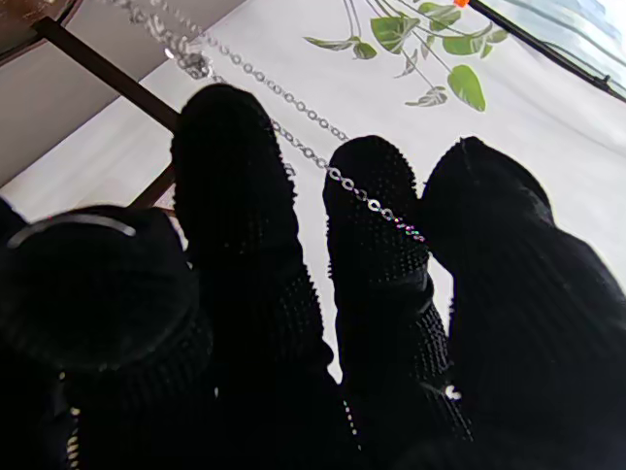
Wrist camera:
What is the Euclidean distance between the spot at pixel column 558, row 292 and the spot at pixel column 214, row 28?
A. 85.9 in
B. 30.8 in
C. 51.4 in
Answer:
B
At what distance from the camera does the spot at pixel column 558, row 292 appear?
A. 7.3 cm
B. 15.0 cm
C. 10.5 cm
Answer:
A
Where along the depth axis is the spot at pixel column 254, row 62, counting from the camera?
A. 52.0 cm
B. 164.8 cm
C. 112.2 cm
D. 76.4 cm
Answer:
D
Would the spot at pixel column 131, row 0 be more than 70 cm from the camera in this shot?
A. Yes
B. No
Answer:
B
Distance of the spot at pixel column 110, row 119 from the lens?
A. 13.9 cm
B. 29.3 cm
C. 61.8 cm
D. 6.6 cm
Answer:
C
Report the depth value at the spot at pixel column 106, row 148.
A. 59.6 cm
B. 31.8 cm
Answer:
A
